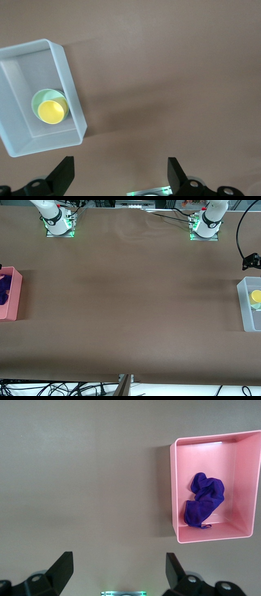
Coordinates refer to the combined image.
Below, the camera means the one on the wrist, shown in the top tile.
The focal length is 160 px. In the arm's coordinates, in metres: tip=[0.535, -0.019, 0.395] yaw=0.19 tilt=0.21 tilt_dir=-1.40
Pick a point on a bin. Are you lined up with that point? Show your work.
Bin: pixel (67, 77)
Going straight down, the gripper lands at: (128, 83)
Error right in the picture ≈ -0.190 m
Error up in the picture ≈ 0.034 m
Picture right, in the arm's axes = (cos(yaw), sin(yaw)) = (cos(0.19), sin(0.19)) = (0.982, 0.189)
Picture up, in the arm's axes = (-sin(yaw), cos(yaw)) = (-0.189, 0.982)
Move = error right × picture right + error up × picture up = -0.190 × (0.982, 0.189) + 0.034 × (-0.189, 0.982) = (-0.193, -0.003) m
New position = tip + move = (0.535, -0.019) + (-0.193, -0.003) = (0.342, -0.022) m
Length of the move = √((-0.193)² + (-0.003)²) = 0.193 m
Lined up (within 0.02 m)? 0.193 ≥ 0.02, so no
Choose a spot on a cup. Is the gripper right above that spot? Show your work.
Cup: pixel (52, 111)
Going straight down, the gripper lands at: (128, 83)
Error right in the picture ≈ -0.244 m
Error up in the picture ≈ -0.070 m
Picture right, in the arm's axes = (cos(yaw), sin(yaw)) = (cos(0.19), sin(0.19)) = (0.982, 0.189)
Picture up, in the arm's axes = (-sin(yaw), cos(yaw)) = (-0.189, 0.982)
Move = error right × picture right + error up × picture up = -0.244 × (0.982, 0.189) + (-0.070) × (-0.189, 0.982) = (-0.226, -0.115) m
New position = tip + move = (0.535, -0.019) + (-0.226, -0.115) = (0.309, -0.134) m
Length of the move = √((-0.226)² + (-0.115)²) = 0.254 m
Lined up (within 0.02 m)? 0.254 ≥ 0.02, so no
